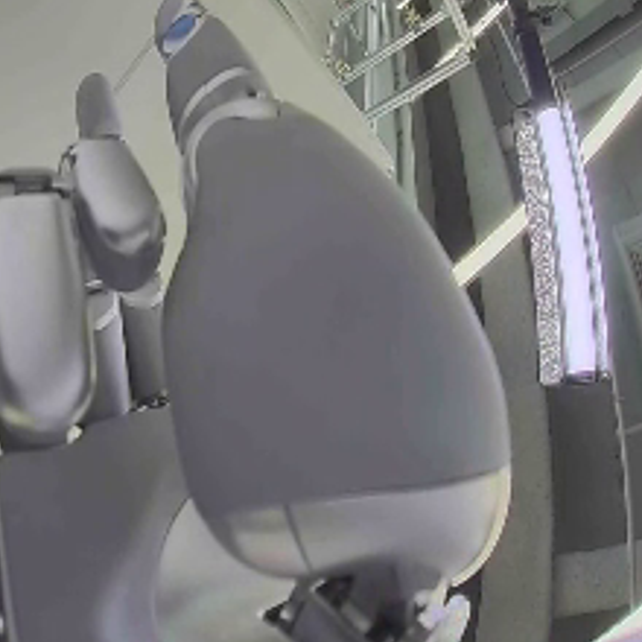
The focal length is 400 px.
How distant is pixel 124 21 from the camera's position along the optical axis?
34.24 inches

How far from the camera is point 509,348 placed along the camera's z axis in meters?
2.392

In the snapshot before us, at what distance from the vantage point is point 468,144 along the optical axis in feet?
9.979

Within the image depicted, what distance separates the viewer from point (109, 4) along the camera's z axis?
81.5 centimetres

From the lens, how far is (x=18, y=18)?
0.613 metres

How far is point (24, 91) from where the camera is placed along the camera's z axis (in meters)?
0.667

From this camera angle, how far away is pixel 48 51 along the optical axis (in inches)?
27.52

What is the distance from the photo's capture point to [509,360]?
2.372m
